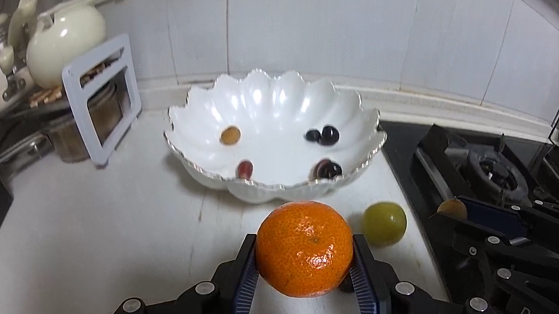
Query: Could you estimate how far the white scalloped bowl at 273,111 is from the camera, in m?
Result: Roughly 0.419 meters.
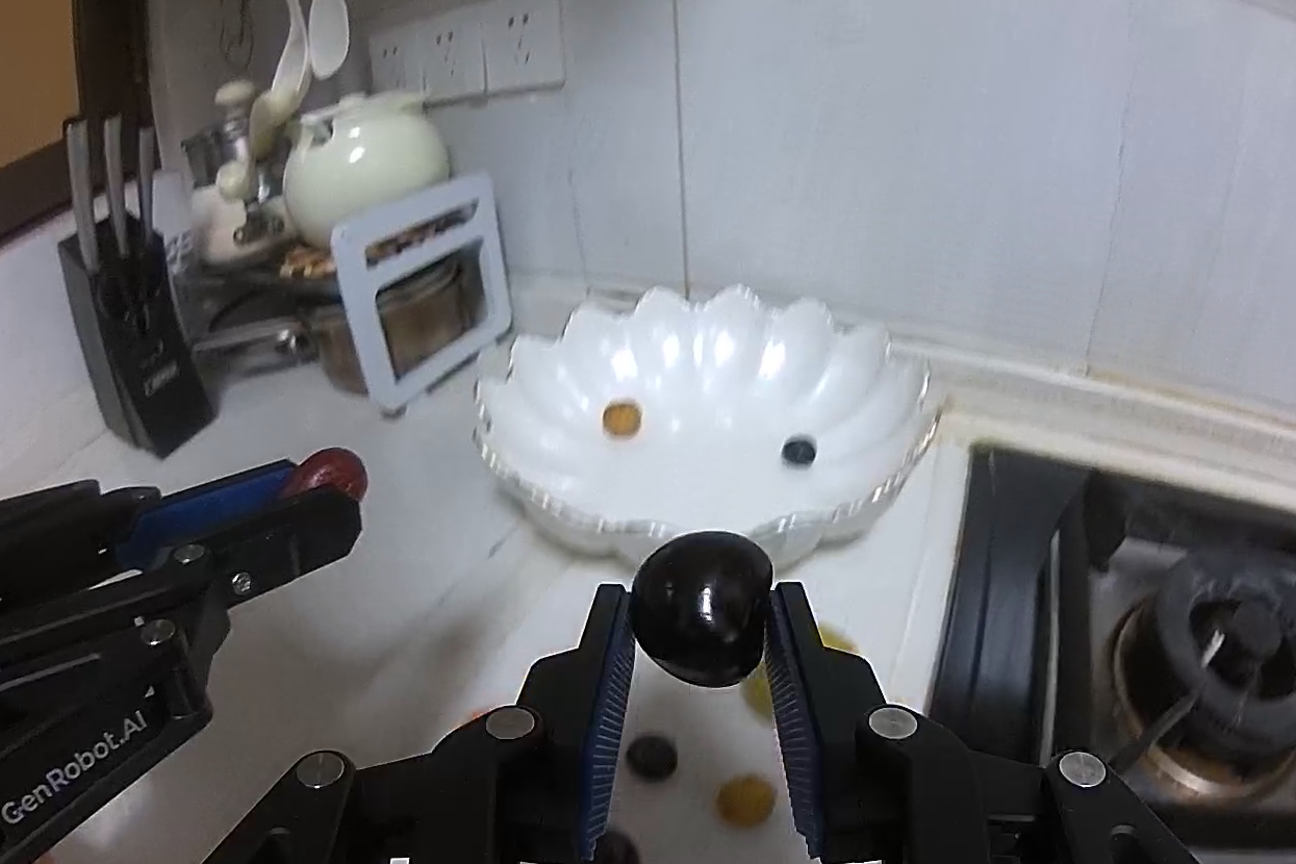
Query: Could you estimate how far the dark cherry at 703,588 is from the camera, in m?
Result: Roughly 0.111 meters.
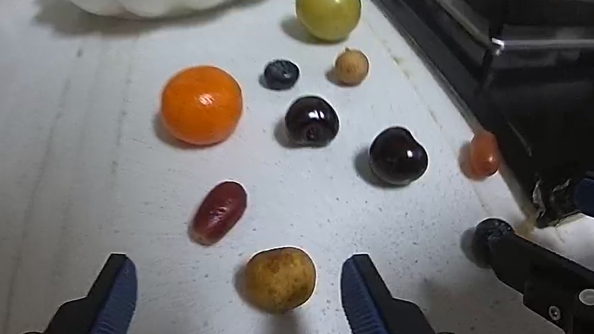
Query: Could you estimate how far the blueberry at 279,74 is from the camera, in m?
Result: Roughly 0.258 meters.
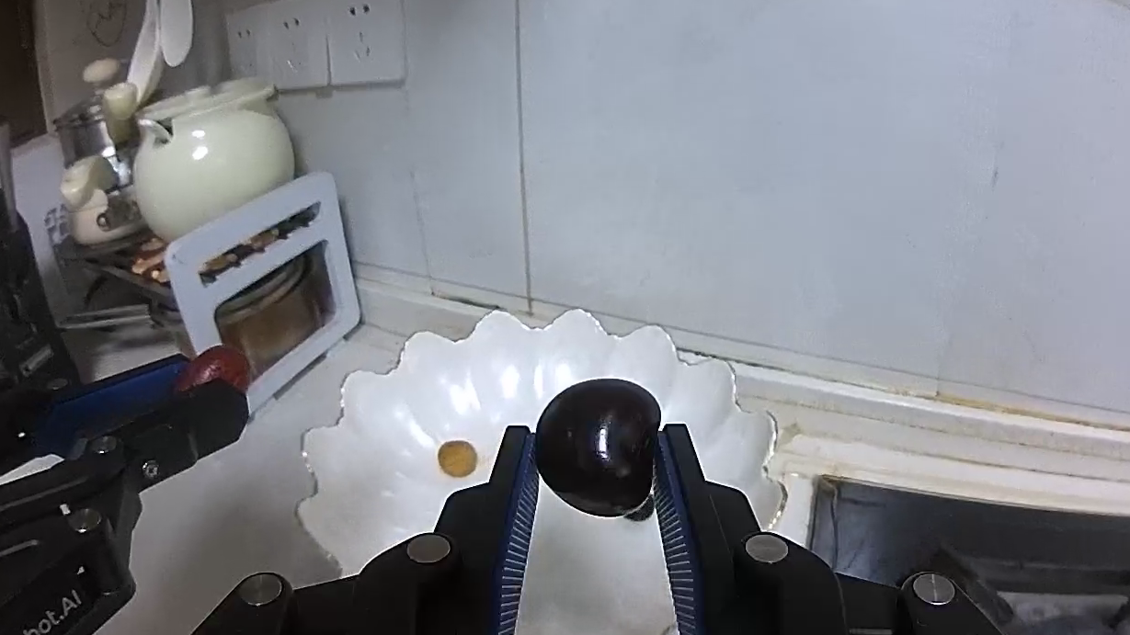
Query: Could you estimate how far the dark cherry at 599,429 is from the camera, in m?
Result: Roughly 0.112 meters.
